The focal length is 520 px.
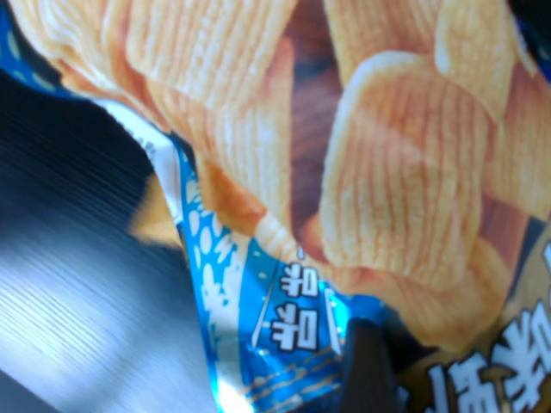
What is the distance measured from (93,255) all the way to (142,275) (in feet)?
0.131

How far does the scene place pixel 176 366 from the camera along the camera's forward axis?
395mm

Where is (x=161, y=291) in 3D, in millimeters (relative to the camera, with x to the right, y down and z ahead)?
(-83, 54, 388)

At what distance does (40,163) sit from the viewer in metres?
0.385

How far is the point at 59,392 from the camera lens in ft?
1.319

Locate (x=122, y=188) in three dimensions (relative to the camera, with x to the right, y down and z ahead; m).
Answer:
(-0.109, -0.021, 0.379)

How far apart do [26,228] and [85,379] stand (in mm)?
123

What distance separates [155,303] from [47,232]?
9.6 cm

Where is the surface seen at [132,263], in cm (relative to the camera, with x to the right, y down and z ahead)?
(-10.4, 3.4, 38.6)

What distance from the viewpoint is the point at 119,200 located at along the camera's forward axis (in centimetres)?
38.1

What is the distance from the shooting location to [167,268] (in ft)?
1.260

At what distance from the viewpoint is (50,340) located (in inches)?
15.83

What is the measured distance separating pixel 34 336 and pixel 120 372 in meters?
0.072

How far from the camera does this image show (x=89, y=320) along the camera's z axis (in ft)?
1.305

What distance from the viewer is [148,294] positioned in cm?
39.0

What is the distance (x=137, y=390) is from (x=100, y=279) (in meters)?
0.088

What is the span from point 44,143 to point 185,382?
0.205 metres

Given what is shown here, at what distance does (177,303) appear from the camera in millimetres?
389
